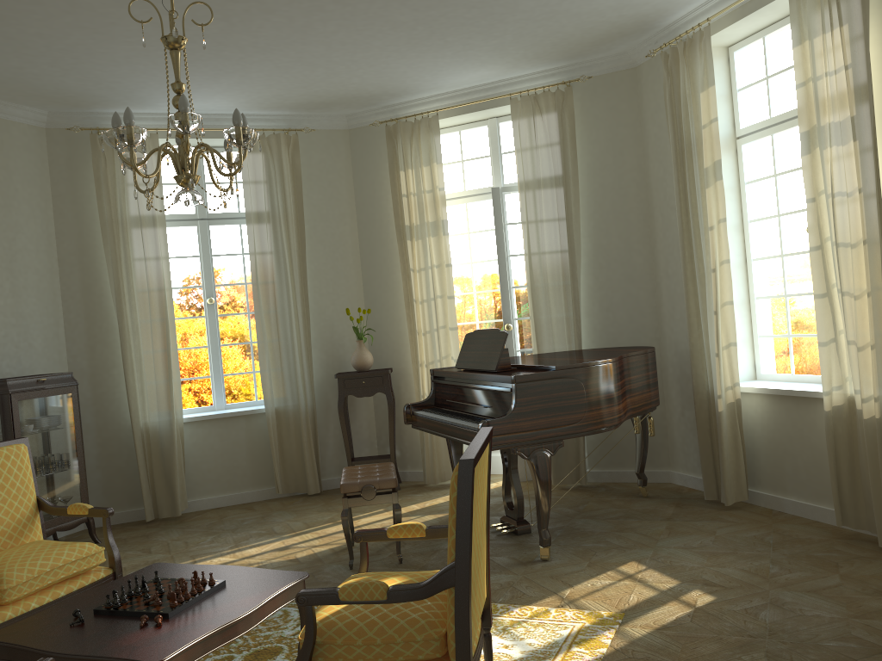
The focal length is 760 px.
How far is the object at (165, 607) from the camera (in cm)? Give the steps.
Opposite edges: (94, 614), (225, 586)
Physical size ≈ 54.3 cm
Size in the image = sqrt((225 - 94)^2 + (614 - 586)^2) = 134 px
Depth = focal length * physical size / size in the image = 760 * 54.3 / 134 = 308.0 cm
